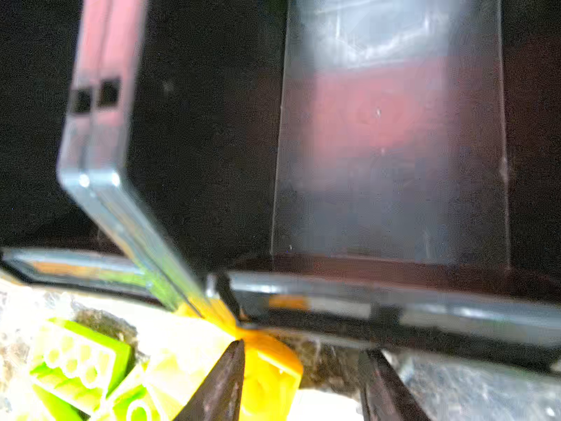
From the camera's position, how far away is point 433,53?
0.338 ft

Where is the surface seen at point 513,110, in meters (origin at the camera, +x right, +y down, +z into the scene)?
(0.091, -0.037, 0.085)

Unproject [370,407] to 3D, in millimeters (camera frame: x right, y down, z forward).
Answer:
(30, 62, 75)

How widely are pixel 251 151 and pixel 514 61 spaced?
11.0cm

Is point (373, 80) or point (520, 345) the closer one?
point (520, 345)

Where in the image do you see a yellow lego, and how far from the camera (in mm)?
(272, 372), 98 mm

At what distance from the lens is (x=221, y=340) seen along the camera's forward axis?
0.402ft

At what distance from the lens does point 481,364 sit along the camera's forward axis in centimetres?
5.9

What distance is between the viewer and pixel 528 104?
0.257 ft

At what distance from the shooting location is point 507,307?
51 millimetres

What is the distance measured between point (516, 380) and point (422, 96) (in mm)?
113

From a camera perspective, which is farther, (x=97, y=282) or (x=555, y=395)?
(x=97, y=282)

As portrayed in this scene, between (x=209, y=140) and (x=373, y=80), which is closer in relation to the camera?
(x=209, y=140)

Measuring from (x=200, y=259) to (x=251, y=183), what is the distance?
0.123ft

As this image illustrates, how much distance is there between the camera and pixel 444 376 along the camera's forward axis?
0.087 meters

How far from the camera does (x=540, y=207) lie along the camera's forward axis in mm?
69

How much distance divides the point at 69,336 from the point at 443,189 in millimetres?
214

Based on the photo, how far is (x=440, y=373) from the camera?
87mm
